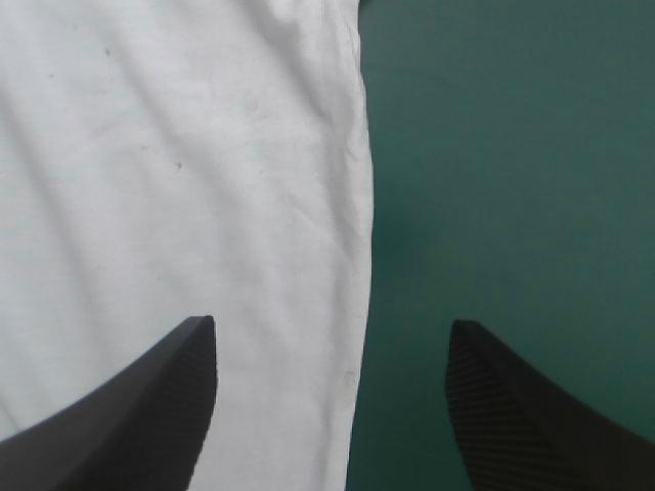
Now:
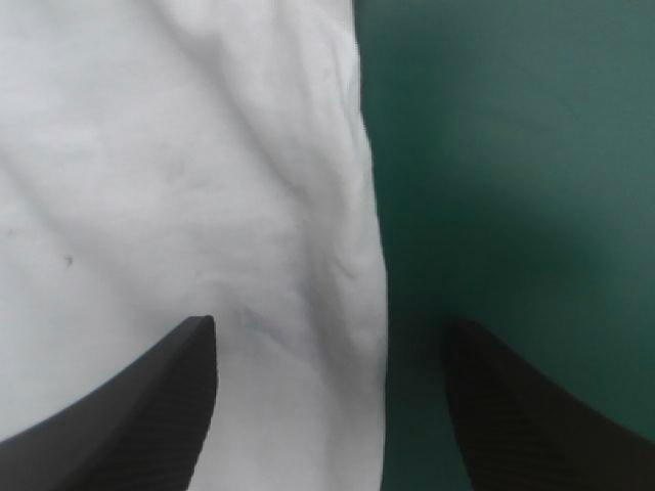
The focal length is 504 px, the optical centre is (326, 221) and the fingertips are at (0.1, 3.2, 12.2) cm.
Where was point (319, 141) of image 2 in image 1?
[341, 82]
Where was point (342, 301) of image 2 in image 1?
[349, 175]
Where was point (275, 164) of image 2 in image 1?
[313, 98]
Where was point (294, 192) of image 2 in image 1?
[322, 117]
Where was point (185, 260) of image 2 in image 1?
[254, 162]
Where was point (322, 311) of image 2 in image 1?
[335, 191]
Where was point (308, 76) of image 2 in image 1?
[339, 42]
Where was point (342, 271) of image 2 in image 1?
[350, 156]
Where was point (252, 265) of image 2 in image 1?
[294, 166]
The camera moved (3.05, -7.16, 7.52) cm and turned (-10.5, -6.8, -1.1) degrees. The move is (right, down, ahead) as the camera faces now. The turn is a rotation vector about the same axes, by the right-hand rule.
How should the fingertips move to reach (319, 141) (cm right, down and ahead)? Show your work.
Match in image 1: (341, 82)
Lens distortion: small
With the camera's turn undone = (341, 82) rotated by (10.5, 6.8, 1.1) degrees = (409, -25)
Shift in y = -25 - 141 = -166 px
Pixels from centre = -25 - 221 = -246 px
Depth = (focal length * move down - pixels from centre * move ahead) / shift = (504 * (-7.16) - (-246) * 7.52) / (-166) = (-3608.64 - (-1849.92)) / (-166) = -1758.72 / (-166) = 10.6 cm
Right of the camera = (x - centre x) * depth / focal length = (319 - 326) * 10.6 / 504 = -0.1 cm
Down from the camera = (y - centre y) * depth / focal length = (141 - 221) * 10.6 / 504 = -1.7 cm
Offset = (right, down, depth) - fingertips = (-0.1, -1.7, 10.6) - (0.1, 3.2, 12.2) = (-0.2, -4.9, -1.6) cm
Between the fingers? no
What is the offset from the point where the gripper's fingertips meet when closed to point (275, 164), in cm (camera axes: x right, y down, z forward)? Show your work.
Match in image 1: (313, 98)
Lens distortion: small
With the camera's turn undone = (313, 98) rotated by (10.5, 6.8, 1.1) degrees = (378, -6)
Shift in y = -6 - 164 = -170 px
Pixels from centre = -6 - 221 = -227 px
Depth = (focal length * move down - pixels from centre * move ahead) / shift = (504 * (-7.16) - (-227) * 7.52) / (-170) = (-3608.64 - (-1707.04)) / (-170) = -1901.6 / (-170) = 11.2 cm
Right of the camera = (x - centre x) * depth / focal length = (275 - 326) * 11.2 / 504 = -1.1 cm
Down from the camera = (y - centre y) * depth / focal length = (164 - 221) * 11.2 / 504 = -1.3 cm
Offset = (right, down, depth) - fingertips = (-1.1, -1.3, 11.2) - (0.1, 3.2, 12.2) = (-1.2, -4.5, -1.0) cm
Between the fingers? no
